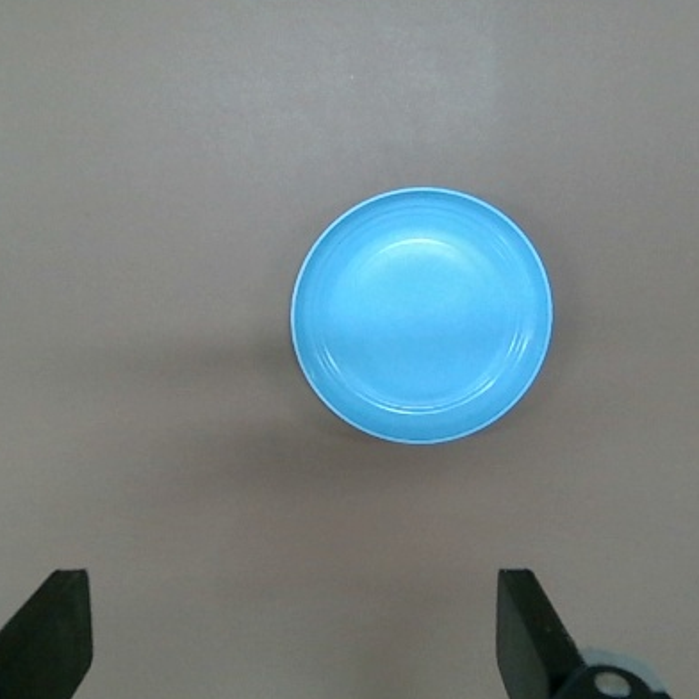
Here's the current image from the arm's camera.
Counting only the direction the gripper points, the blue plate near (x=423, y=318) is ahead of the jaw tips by 381 millimetres.
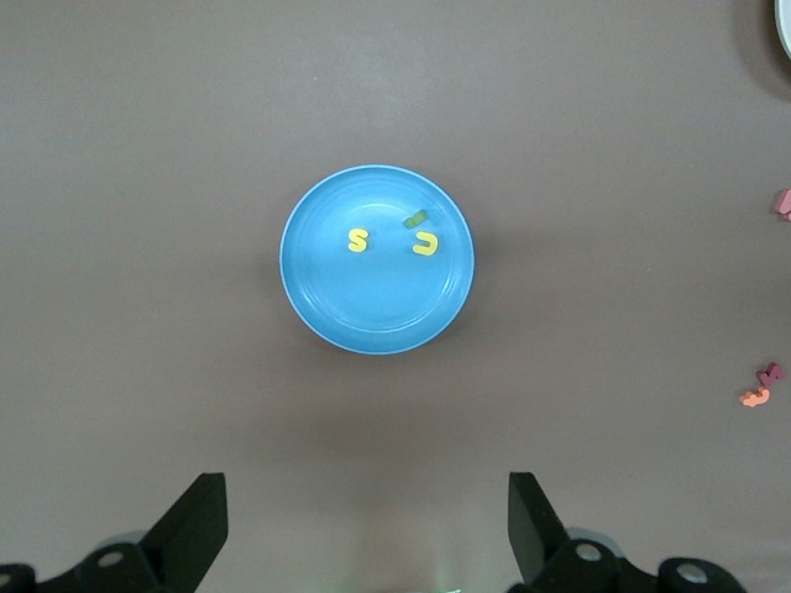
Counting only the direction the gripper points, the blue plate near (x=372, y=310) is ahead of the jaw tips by 358 millimetres.
